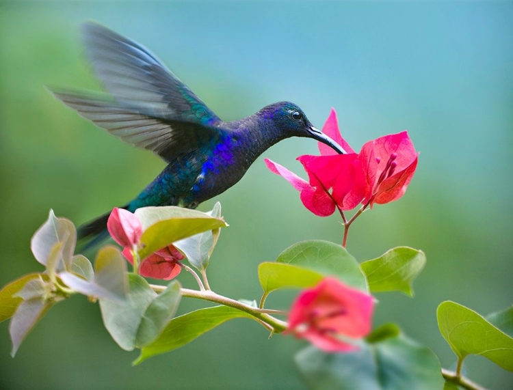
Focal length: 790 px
what is distance between the plant stem seen at <232, 303> and the flower cluster seen at <353, 172>
Measure in inches.
approx. 3.2 in
Determine the length of the flower cluster seen at <353, 172>. Measure in inches.
approx. 2.5 in
